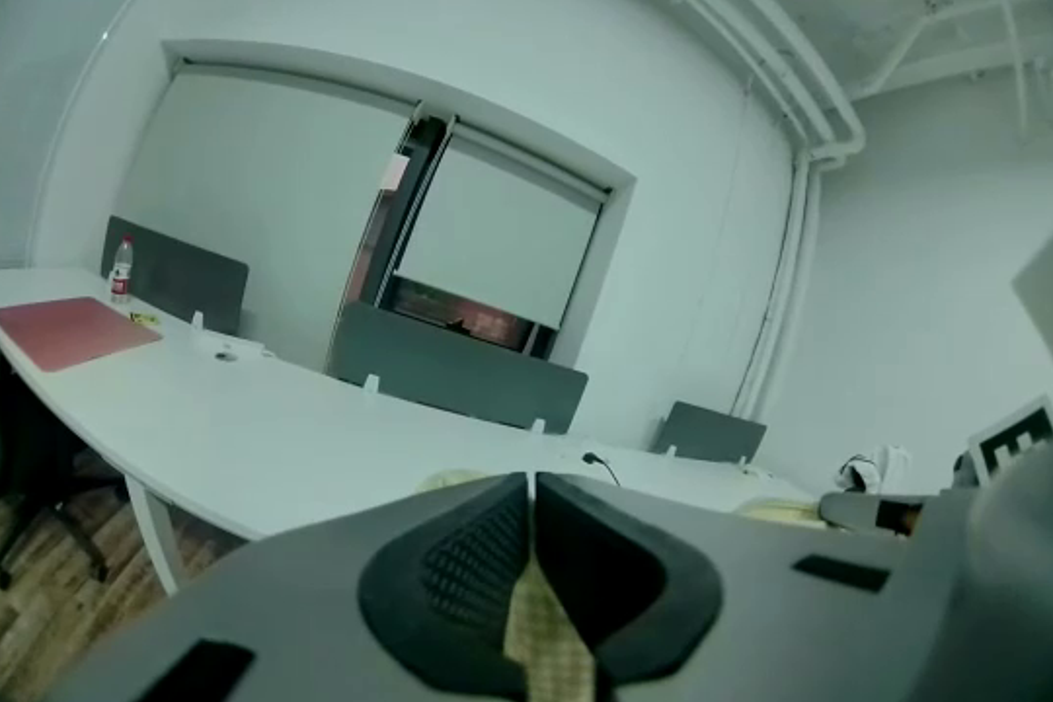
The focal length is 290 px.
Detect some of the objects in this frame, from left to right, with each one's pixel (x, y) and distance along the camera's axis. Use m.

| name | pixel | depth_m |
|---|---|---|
| dark gray desk divider | [414, 359] | 0.826 |
| white window blind | [492, 229] | 1.081 |
| dark gray desk divider | [697, 431] | 1.146 |
| white pipe | [775, 316] | 1.307 |

